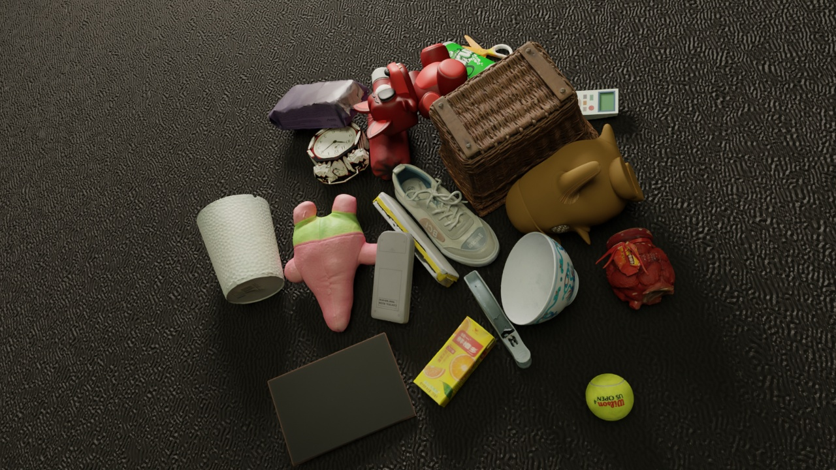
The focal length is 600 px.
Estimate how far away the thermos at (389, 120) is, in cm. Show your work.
Opposite edges: (391, 62), (391, 179)
Real span across the line of sight ≈ 22.3 cm
Span in pixels = 179 - 62 = 117 px
Depth = focal length · real span / span in pixels = 600 · 22.3 / 117 = 114.4 cm
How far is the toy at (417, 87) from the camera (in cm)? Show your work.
Opposite edges: (358, 112), (461, 62)
Real span across the line of sight ≈ 20.1 cm
Span in pixels = √((461 - 358)² + (112 - 62)²) = 114 px
Depth = focal length · real span / span in pixels = 600 · 20.1 / 114 = 105.8 cm
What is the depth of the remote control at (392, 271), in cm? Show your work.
Opposite edges: (396, 232), (389, 321)
Real span across the line of sight ≈ 15.1 cm
Span in pixels = √((396 - 389)² + (321 - 232)²) = 89 px
Depth = focal length · real span / span in pixels = 600 · 15.1 / 89 = 101.8 cm
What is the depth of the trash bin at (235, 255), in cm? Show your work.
Opposite edges: (226, 196), (262, 300)
Real span across the line of sight ≈ 19.9 cm
Span in pixels = √((262 - 226)² + (300 - 196)²) = 110 px
Depth = focal length · real span / span in pixels = 600 · 19.9 / 110 = 108.5 cm
